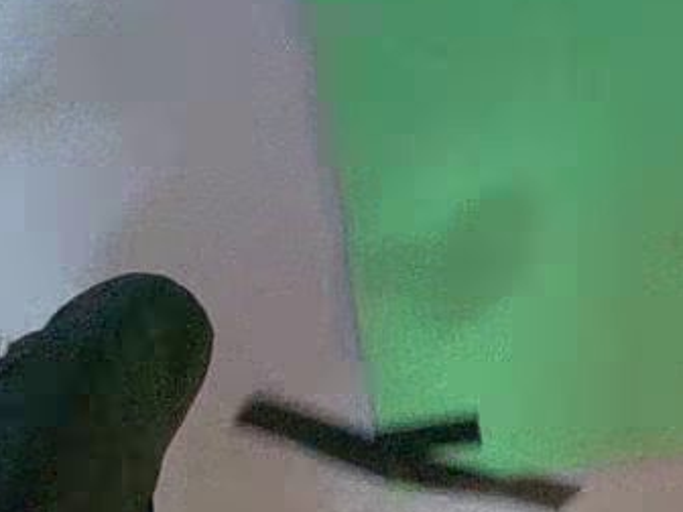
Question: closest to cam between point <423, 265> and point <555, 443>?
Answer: point <423, 265>

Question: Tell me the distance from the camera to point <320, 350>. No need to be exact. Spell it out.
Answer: two hundred nine millimetres

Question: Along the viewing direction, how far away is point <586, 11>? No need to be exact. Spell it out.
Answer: one hundred fifty-four millimetres

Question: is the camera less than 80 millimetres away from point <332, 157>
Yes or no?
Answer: no

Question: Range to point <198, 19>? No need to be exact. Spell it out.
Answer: one hundred fifty-two millimetres

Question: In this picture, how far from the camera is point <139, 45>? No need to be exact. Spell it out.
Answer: one hundred fifty-five millimetres

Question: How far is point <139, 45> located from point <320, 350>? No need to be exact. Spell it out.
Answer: eighty-nine millimetres

